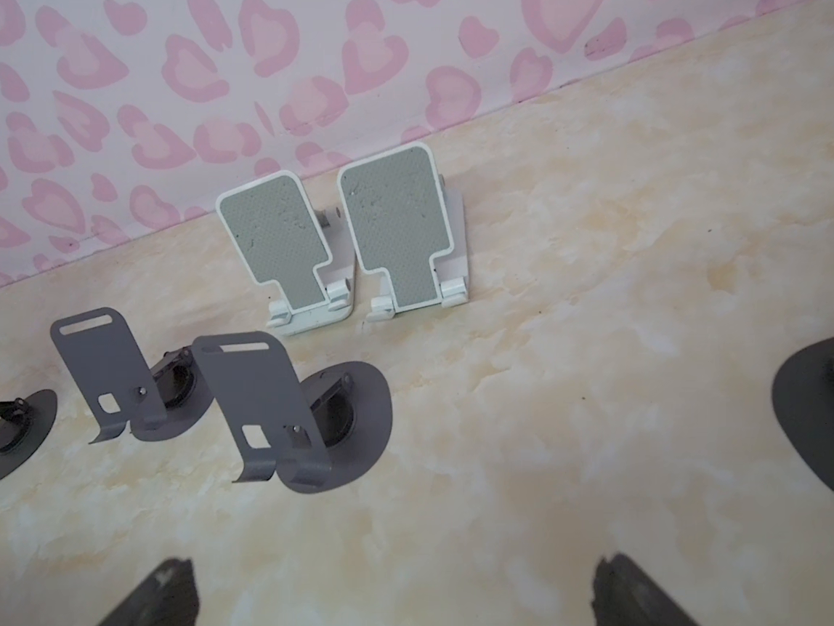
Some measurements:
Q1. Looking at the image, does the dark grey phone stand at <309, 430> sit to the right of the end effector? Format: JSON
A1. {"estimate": false}

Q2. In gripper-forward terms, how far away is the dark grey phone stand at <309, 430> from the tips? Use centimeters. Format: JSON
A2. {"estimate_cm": 13.4}

